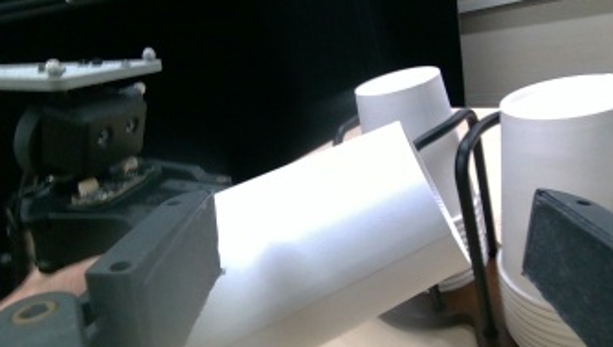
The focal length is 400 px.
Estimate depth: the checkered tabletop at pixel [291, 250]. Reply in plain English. I can't spot any checkered tabletop.
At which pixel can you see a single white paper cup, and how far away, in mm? [333, 248], 110 millimeters
